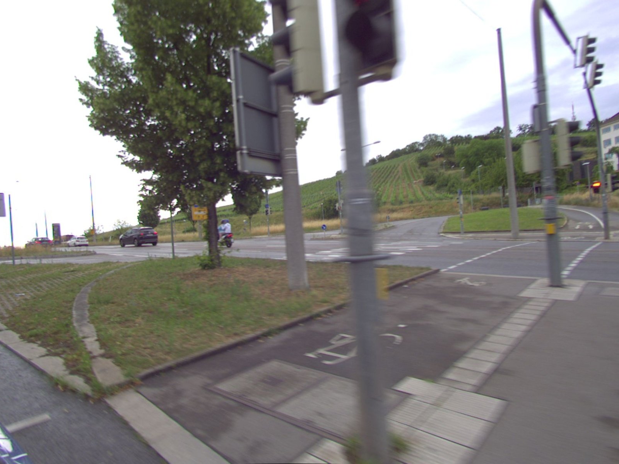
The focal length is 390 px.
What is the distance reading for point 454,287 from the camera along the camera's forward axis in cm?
742

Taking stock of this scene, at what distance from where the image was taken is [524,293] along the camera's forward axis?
6656mm

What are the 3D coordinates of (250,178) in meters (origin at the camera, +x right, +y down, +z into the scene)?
(-1.59, -1.39, 10.35)

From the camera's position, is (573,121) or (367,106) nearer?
(367,106)

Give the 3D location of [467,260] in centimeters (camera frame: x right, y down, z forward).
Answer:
(458, 80, 1142)

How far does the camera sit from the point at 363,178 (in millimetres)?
2325

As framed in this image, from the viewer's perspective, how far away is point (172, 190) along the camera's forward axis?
34.3 feet

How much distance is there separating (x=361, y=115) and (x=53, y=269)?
1489 centimetres

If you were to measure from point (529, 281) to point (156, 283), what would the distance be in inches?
313

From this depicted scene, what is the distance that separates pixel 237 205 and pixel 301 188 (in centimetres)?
297

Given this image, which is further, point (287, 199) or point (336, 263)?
point (336, 263)

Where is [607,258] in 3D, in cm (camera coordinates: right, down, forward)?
(786, 67, 1052)

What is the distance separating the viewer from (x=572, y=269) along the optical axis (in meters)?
9.06

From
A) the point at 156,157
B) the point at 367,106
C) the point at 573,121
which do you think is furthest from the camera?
the point at 156,157

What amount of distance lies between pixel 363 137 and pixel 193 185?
9068mm

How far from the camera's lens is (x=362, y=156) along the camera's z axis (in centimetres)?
234

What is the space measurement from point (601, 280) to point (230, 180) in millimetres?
7973

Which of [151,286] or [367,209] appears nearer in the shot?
[367,209]

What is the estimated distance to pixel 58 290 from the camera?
8.95 meters

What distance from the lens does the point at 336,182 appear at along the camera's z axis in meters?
34.0

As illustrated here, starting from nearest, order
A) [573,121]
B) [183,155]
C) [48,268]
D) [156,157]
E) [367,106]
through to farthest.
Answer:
[367,106] < [573,121] < [156,157] < [183,155] < [48,268]

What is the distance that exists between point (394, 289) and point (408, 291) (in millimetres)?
290

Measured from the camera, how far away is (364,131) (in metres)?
2.31
